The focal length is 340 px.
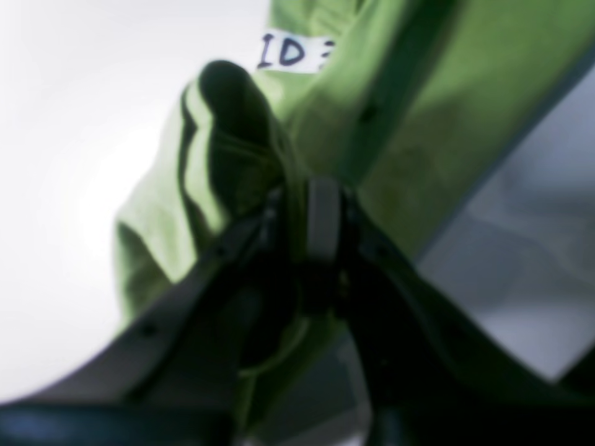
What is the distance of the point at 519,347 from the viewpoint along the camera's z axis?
6.70 inches

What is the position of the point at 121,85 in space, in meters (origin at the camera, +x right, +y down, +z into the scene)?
(-0.119, -0.094, 0.231)

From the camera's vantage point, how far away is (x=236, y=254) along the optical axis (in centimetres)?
8.6

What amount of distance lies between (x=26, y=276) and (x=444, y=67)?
33.2 centimetres

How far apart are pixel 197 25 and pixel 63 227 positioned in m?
0.174

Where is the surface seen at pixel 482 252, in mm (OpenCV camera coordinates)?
(97, 15, 174)

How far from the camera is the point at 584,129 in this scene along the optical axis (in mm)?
154

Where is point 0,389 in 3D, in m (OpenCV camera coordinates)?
(-0.265, 0.149, 0.301)

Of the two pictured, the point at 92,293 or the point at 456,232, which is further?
the point at 92,293

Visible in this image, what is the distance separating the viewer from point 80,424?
3.9 cm

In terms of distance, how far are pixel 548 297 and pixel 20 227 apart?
36.5 centimetres

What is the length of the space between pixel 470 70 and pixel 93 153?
0.244 meters

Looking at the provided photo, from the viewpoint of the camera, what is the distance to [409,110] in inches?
6.41

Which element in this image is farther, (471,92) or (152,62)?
(152,62)

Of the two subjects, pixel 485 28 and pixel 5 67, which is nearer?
pixel 485 28

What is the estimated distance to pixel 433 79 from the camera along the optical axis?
16.1cm

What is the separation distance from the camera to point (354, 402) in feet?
0.613

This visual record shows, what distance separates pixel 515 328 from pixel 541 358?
0.019 metres

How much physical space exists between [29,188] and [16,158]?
2.5 centimetres

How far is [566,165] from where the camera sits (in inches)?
6.27

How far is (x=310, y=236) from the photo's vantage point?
0.097 meters
